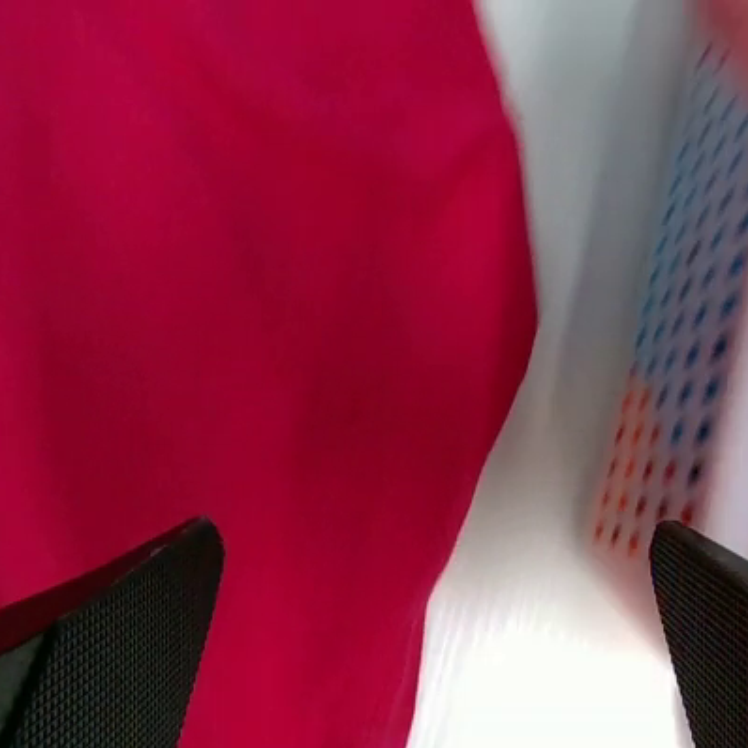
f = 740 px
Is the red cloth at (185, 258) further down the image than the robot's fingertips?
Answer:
No.
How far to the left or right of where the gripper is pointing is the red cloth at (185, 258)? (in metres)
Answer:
Estimate: 0.070 m left.
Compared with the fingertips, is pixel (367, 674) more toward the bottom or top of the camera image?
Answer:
Pixel (367, 674) is nearer the bottom of the camera image than the fingertips.
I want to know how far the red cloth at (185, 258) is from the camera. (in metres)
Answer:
Around 0.205 m.
